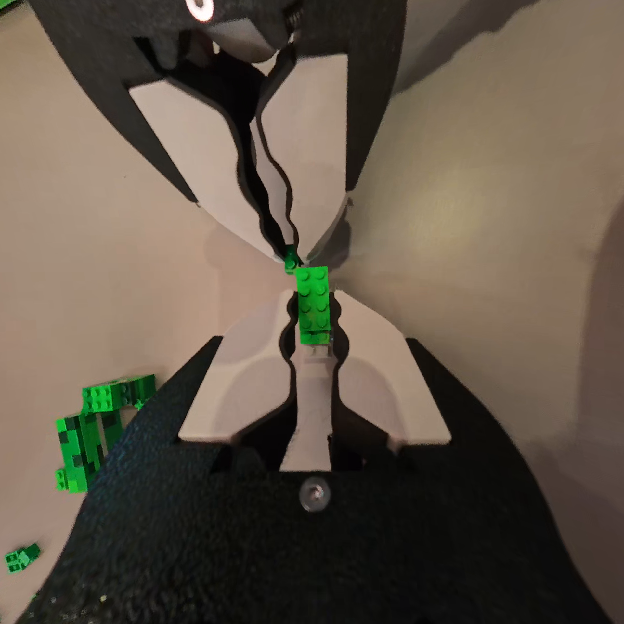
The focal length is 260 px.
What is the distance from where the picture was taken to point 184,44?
7.2 cm

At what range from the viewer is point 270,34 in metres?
0.066

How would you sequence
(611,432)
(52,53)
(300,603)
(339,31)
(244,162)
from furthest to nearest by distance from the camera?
(52,53)
(611,432)
(244,162)
(339,31)
(300,603)

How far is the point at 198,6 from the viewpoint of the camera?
0.197 feet

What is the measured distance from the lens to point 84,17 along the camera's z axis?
65mm

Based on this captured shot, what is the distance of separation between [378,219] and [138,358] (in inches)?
7.74

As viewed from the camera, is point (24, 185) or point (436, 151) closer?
point (436, 151)

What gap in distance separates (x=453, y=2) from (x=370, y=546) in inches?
9.78

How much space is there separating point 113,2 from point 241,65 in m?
0.044

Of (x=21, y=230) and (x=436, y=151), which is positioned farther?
(x=21, y=230)

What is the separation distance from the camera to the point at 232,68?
92 millimetres

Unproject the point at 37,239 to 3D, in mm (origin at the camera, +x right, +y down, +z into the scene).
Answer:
(-228, -61, 218)

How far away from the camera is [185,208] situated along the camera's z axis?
18.7 centimetres

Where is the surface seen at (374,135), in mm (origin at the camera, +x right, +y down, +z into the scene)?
(20, -57, 84)

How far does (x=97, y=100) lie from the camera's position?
81 mm

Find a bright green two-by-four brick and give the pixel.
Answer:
(312, 297)

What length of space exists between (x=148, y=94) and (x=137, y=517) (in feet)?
0.359

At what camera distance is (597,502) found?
13.4 cm
